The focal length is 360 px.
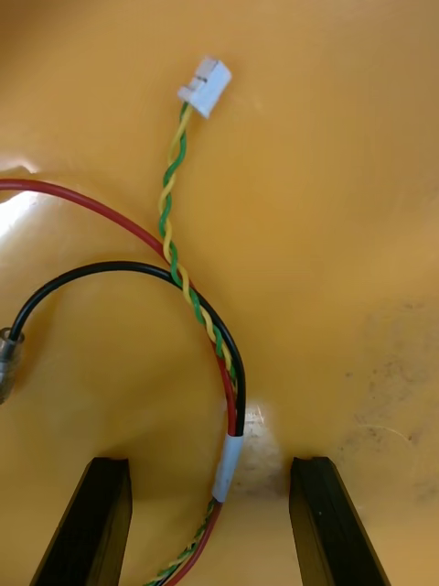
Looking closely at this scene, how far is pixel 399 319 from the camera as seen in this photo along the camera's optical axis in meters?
0.082

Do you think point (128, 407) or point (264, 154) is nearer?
point (264, 154)

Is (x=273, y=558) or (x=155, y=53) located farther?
(x=273, y=558)

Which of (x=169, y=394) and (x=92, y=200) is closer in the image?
(x=92, y=200)

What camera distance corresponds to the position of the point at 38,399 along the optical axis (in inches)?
3.47

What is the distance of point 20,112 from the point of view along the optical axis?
6.4cm

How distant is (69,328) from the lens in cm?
8.1

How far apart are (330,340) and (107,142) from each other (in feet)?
0.207

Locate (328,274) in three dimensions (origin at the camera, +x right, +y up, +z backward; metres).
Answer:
(0.025, 0.004, -0.077)

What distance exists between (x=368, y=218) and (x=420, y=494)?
0.086 metres

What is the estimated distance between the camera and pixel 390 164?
69 millimetres

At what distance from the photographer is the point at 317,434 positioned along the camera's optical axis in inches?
3.73

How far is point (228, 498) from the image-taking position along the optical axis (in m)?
0.104

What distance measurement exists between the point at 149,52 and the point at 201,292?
0.045m

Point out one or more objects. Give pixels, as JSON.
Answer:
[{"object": "cable", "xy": [196, 302]}]

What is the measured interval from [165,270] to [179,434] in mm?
45

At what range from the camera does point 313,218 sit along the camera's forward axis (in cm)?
7.2

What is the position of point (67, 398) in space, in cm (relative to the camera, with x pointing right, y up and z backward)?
(-3.5, -2.6, -8.8)
